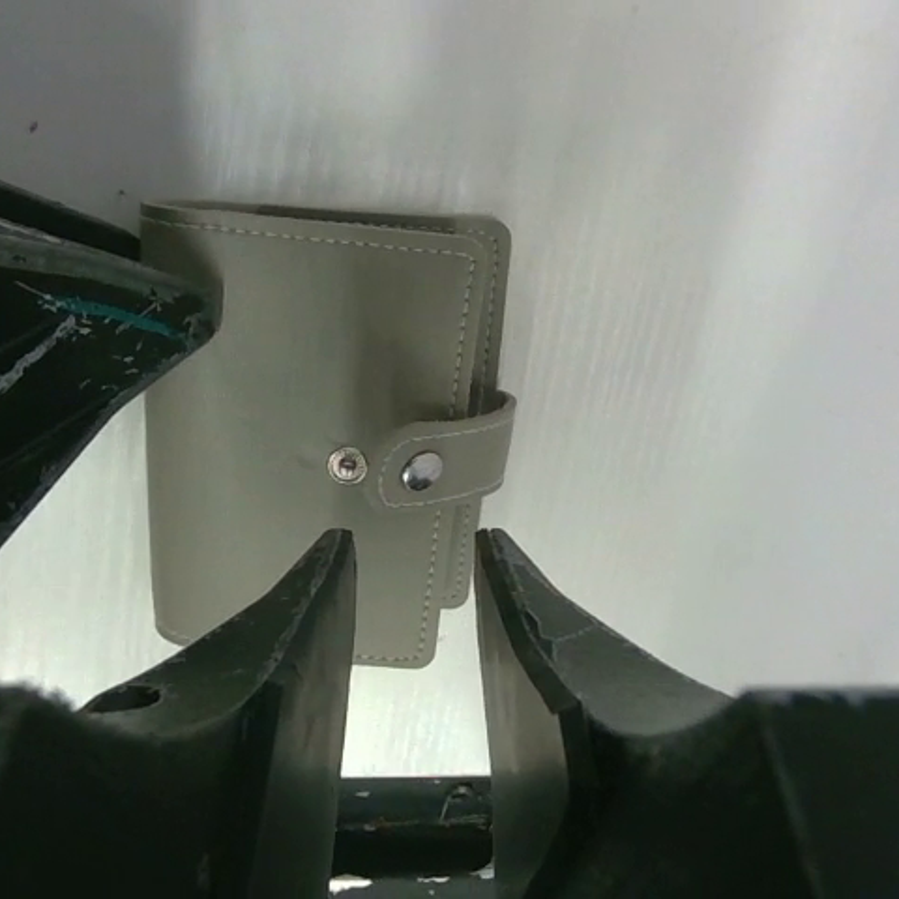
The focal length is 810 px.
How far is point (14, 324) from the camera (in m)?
0.12
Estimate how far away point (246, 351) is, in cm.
17.1
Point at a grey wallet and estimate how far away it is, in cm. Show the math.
Position in the image: (334, 420)
Edge pixels: (147, 435), (510, 435)
Span in pixels = 510 − 147 = 363 px
True span ≈ 8.2 cm
Distance from the camera = focal length × true span / span in pixels = 810 × 8.2 / 363 = 18.3 cm
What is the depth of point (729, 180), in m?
0.20
